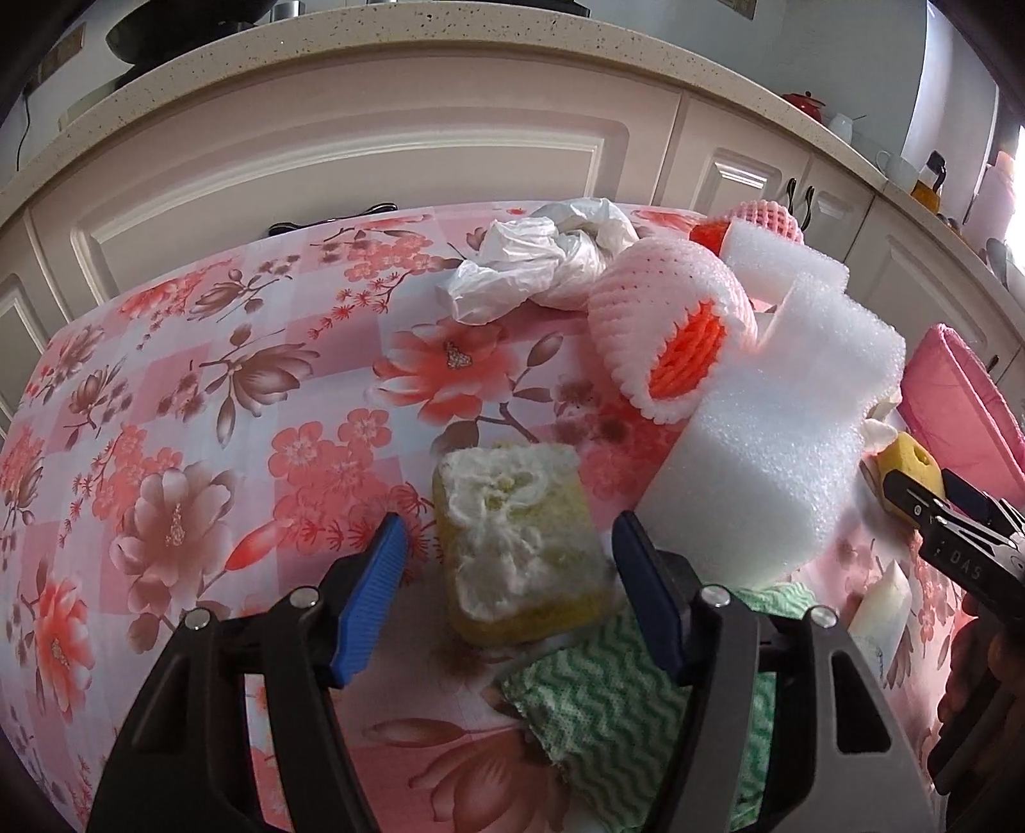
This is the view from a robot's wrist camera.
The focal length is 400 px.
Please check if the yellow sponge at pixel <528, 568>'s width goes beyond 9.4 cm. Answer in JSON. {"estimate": false}
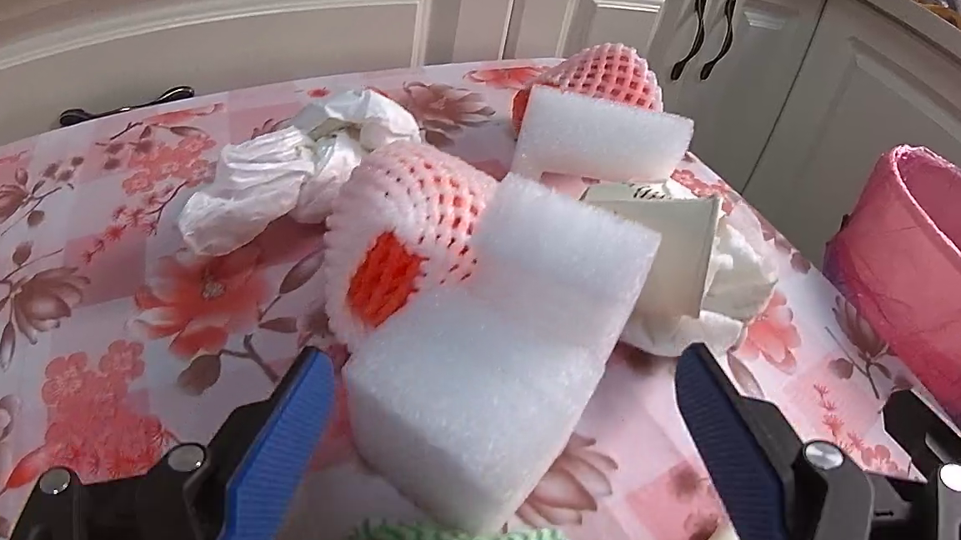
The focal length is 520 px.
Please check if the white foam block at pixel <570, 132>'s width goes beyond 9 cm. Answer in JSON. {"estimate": false}
